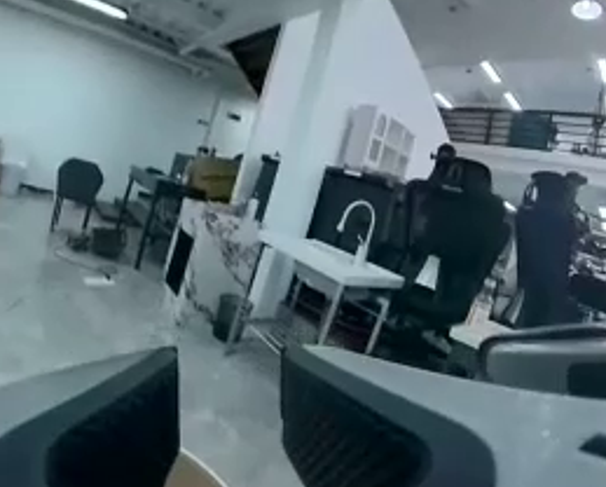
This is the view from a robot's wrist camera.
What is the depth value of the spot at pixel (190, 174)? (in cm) 319.5 centimetres
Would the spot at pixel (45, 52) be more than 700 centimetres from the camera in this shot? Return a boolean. False
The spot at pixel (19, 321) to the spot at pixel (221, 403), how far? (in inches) 43.2 inches
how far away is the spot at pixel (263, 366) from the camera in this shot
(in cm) 213.9 centimetres
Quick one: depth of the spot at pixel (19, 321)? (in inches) 57.0 inches
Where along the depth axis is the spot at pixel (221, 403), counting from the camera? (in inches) 64.1 inches
